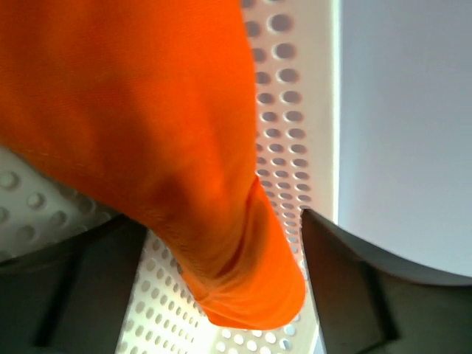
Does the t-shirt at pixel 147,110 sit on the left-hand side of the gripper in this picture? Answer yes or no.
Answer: yes
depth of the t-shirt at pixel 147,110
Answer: The camera is 8.7 centimeters from the t-shirt at pixel 147,110.
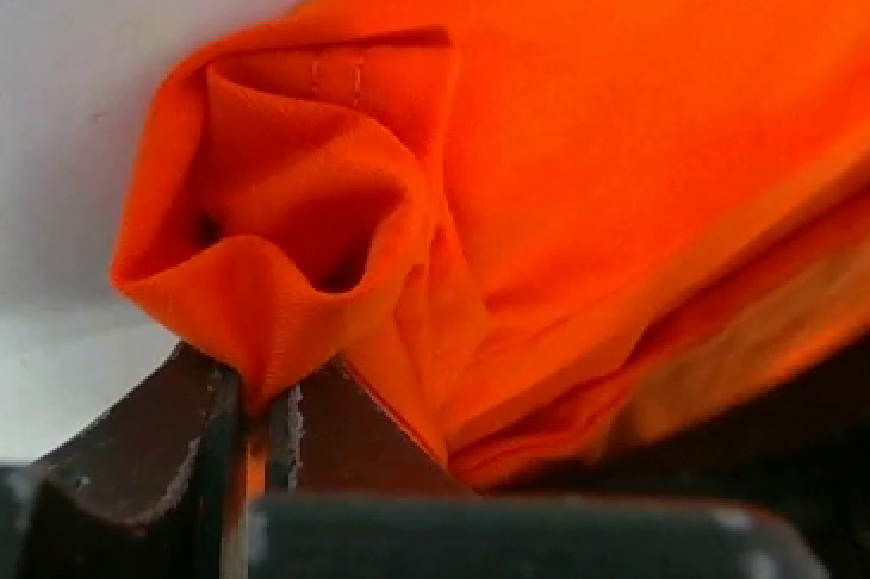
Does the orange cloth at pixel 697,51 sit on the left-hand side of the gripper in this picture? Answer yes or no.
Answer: no
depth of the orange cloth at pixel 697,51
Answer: The camera is 16.1 centimeters from the orange cloth at pixel 697,51.
